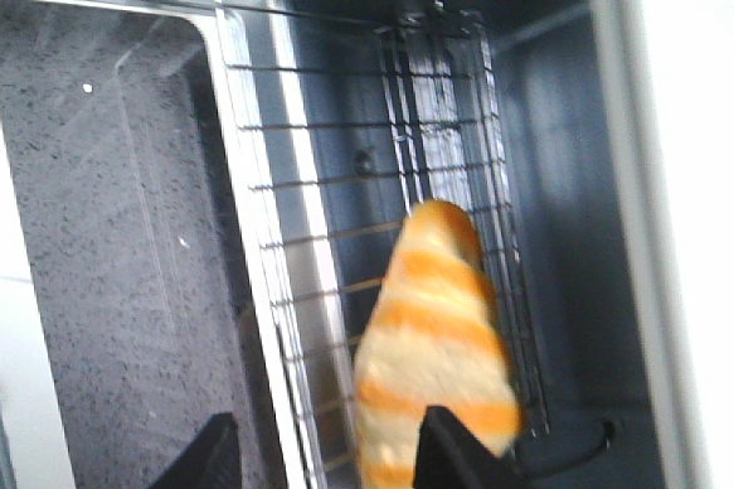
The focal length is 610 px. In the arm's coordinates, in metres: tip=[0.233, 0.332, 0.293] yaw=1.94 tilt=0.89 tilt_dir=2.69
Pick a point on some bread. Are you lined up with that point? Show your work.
Bread: pixel (429, 347)
Where the gripper would land if lowered straight down: (67, 444)
Gap right in the picture ≈ 0.108 m
Gap up in the picture ≈ 0.031 m
Picture right, in the arm's axes = (cos(yaw), sin(yaw)) = (cos(1.94), sin(1.94)) = (-0.361, 0.933)
Picture up, in the arm's axes = (-sin(yaw), cos(yaw)) = (-0.933, -0.361)
Move = gap right * picture right + gap up * picture up = 0.108 * (-0.361, 0.933) + 0.031 * (-0.933, -0.361) = (-0.068, 0.090) m
New position = tip + move = (0.233, 0.332) + (-0.068, 0.090) = (0.165, 0.422) m
Length of the move = sqrt((-0.068)^2 + 0.090^2) = 0.113 m
Lined up (within 0.02 m)? 0.113 >= 0.02, so no
